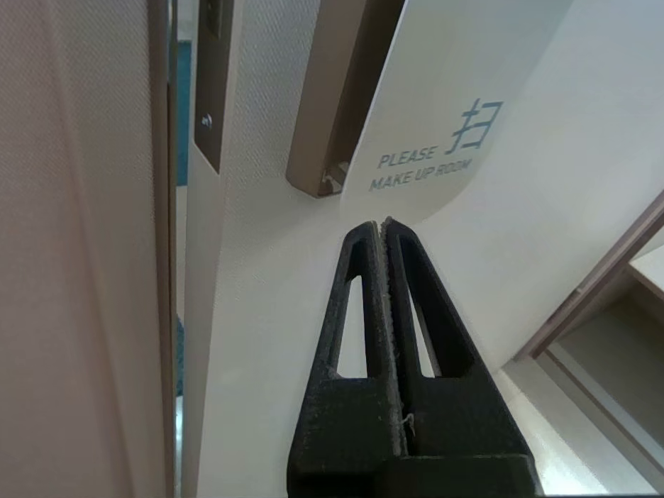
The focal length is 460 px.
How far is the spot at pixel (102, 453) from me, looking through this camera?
41.9 cm

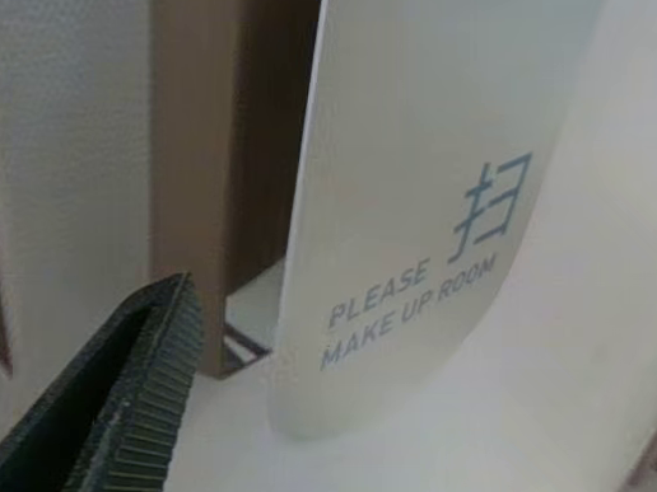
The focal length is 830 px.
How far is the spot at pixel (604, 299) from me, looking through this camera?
53.8 cm

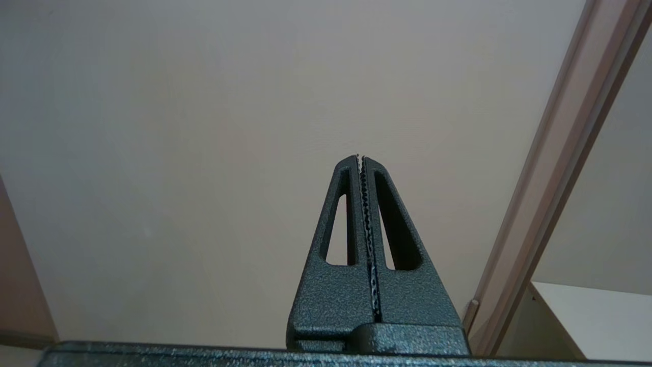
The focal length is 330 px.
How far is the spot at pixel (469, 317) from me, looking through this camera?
65.8 cm

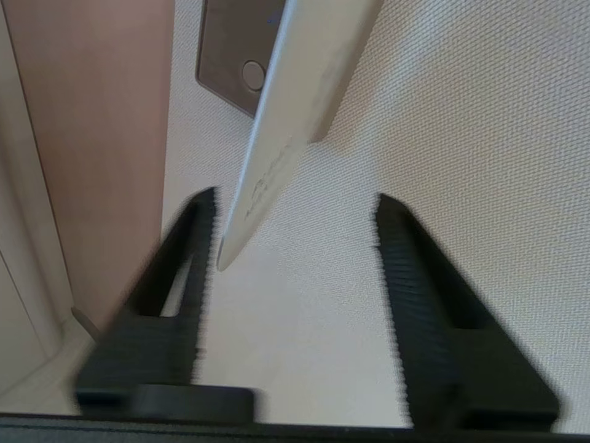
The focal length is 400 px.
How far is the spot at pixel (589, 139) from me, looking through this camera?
11.8 cm

